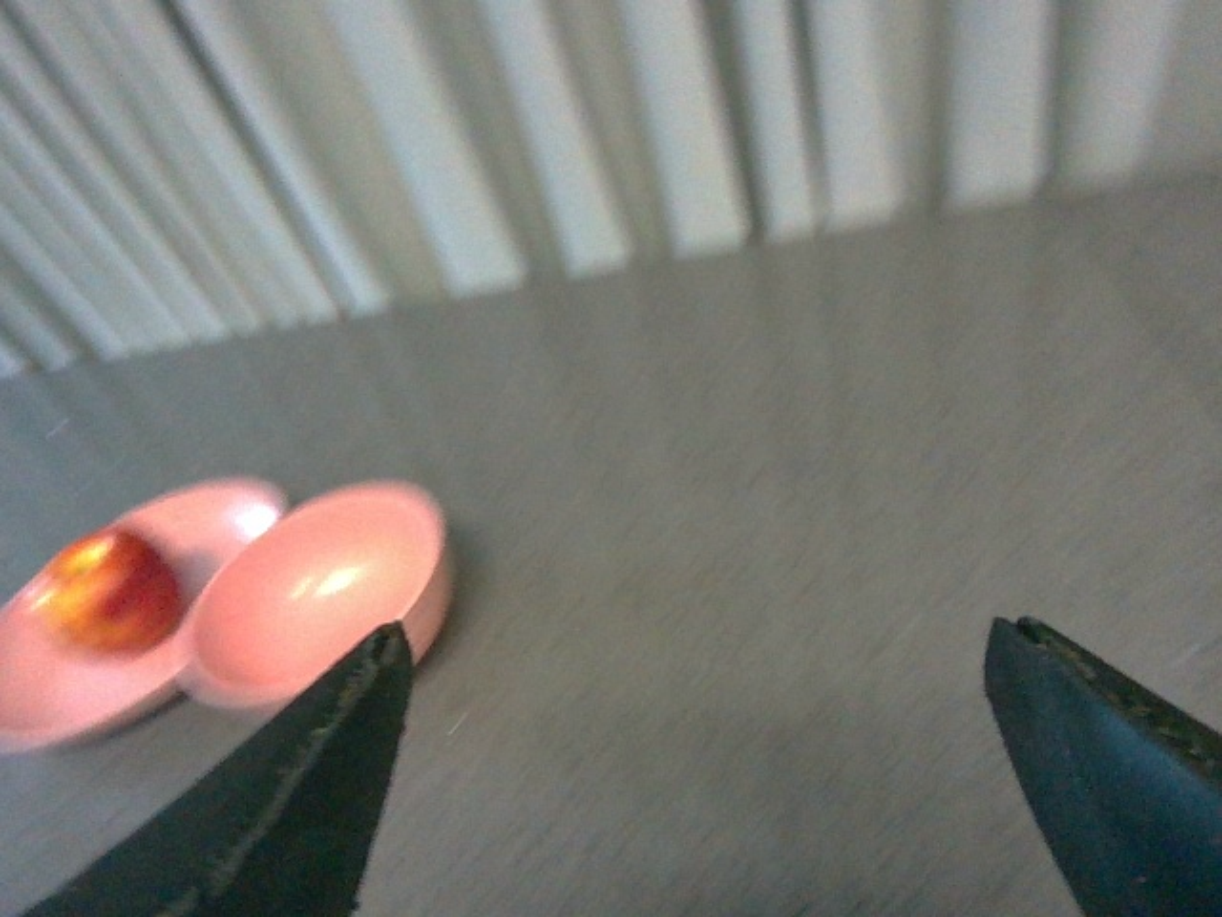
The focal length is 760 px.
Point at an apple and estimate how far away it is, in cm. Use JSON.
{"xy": [113, 587], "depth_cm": 42.1}
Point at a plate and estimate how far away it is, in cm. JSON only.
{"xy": [58, 692], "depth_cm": 44.8}
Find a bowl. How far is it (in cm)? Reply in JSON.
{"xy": [323, 591], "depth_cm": 43.4}
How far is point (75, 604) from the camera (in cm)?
41.3
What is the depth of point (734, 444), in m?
0.464
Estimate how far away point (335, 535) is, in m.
0.437
